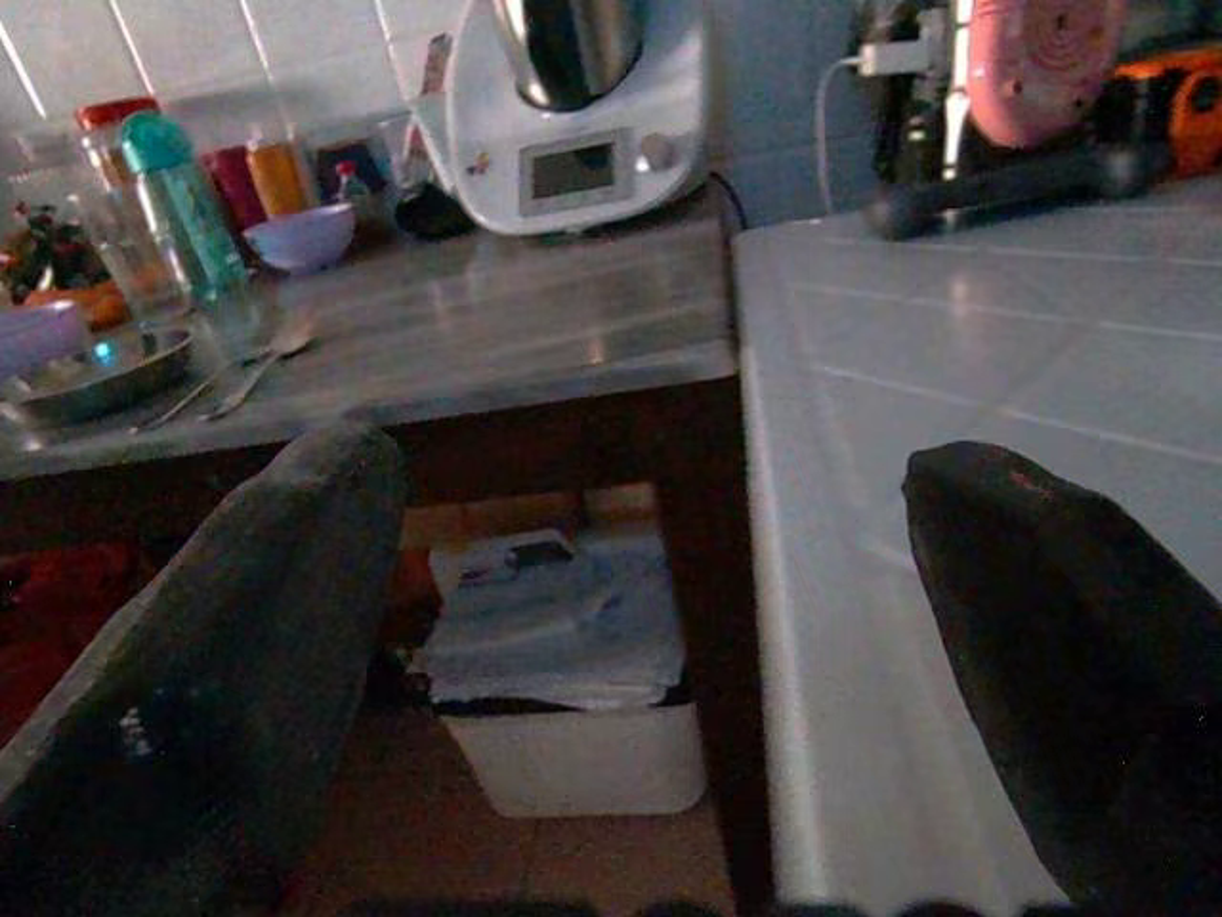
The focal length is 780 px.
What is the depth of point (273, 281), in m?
0.967
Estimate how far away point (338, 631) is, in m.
0.078
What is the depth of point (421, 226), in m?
1.017
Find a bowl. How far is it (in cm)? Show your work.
Position in the image: (298, 243)
Edges: (258, 253), (354, 229)
Size in pixels = sqrt((354 - 258)^2 + (253 - 229)^2) = 99 px
True size ≈ 12.0 cm
Depth = focal length * true size / size in pixels = 780 * 12.0 / 99 = 94.5 cm
